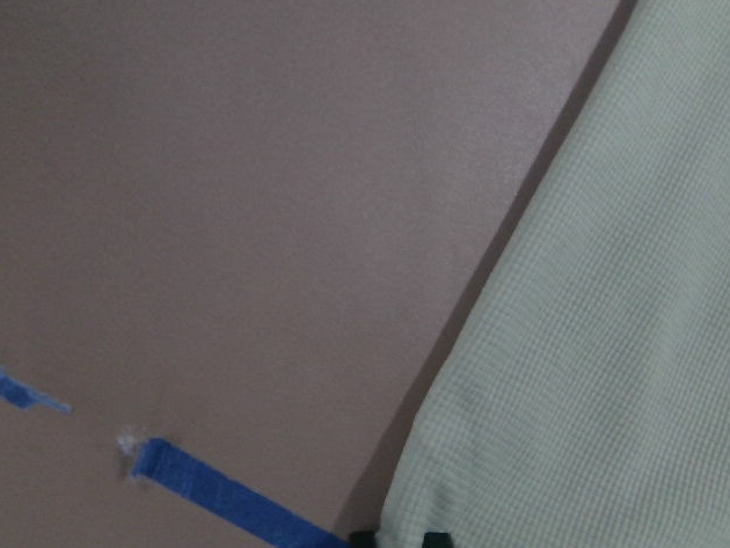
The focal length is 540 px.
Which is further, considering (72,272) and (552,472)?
(552,472)

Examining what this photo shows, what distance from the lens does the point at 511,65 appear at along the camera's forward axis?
0.169m

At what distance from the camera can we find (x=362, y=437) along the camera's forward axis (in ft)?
0.515

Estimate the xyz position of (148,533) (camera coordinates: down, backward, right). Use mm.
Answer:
(68, -141, -57)

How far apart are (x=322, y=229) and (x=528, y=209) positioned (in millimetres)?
67

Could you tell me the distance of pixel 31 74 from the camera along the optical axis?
0.437 feet

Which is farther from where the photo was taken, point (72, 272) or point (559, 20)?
point (559, 20)

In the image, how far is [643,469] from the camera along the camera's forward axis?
173 millimetres

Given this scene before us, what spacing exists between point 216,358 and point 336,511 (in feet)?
0.185

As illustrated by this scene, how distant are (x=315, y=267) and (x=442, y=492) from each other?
0.251ft

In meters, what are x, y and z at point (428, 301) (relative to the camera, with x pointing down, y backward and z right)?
(0.008, -0.162, 0.019)

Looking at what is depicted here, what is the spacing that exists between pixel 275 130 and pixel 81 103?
0.160ft

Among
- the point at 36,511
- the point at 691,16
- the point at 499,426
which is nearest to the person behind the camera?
the point at 36,511

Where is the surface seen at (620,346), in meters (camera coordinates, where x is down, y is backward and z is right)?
(0.024, -0.177, 0.084)

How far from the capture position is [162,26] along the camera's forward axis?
14.1 centimetres

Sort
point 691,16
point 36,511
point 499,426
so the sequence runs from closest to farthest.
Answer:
1. point 36,511
2. point 499,426
3. point 691,16

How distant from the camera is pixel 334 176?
15.4 cm

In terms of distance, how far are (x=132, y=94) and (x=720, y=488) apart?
216 mm

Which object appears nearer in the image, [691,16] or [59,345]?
[59,345]

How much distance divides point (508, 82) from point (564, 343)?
0.085 m

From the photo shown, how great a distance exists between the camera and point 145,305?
14.0 cm

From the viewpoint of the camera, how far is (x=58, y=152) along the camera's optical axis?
0.443 feet

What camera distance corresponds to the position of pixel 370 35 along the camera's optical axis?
157 mm
